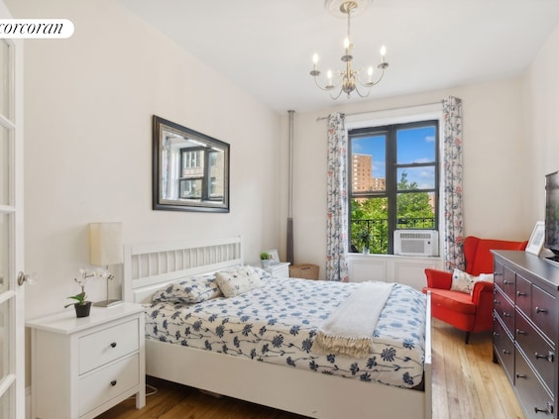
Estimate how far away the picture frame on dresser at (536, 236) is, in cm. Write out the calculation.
Edges: (544, 221), (531, 253)
Actual span ~ 30.4 cm
Span in the image = sqrt((544 - 531)**2 + (253 - 221)**2) = 35 px
Focal length ~ 320 px
Depth = focal length * actual span / span in the image = 320 * 30.4 / 35 = 277.9 cm
